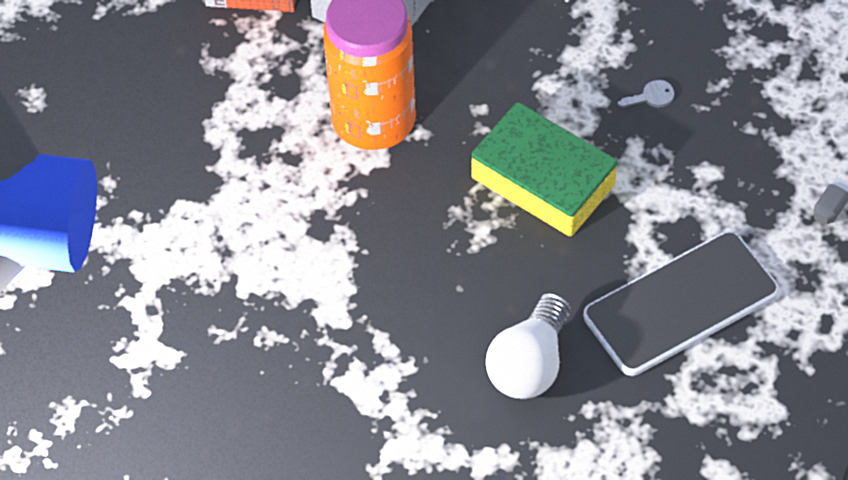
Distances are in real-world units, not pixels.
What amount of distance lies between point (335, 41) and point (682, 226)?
318 millimetres

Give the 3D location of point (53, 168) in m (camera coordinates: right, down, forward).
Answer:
(-0.234, -0.045, 1.589)

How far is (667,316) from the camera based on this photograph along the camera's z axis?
77.29 inches

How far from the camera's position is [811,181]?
203.8cm

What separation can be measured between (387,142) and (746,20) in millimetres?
329

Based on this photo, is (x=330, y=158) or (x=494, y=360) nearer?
(x=494, y=360)

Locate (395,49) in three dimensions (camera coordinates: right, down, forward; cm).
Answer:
(-2.2, -14.9, 196.2)

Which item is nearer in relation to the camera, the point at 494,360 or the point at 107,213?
the point at 494,360

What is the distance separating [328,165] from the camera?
2057mm

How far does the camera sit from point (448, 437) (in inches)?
75.57

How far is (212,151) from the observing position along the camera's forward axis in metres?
2.067

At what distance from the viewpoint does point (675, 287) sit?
1.977m

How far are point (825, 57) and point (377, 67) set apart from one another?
0.399m

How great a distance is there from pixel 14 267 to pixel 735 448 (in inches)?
23.62

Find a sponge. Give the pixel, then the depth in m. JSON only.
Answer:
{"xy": [544, 168], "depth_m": 2.009}

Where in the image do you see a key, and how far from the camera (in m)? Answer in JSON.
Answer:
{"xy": [652, 95], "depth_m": 2.082}

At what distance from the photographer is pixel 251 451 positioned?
6.289ft

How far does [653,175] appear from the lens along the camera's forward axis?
204.4 cm
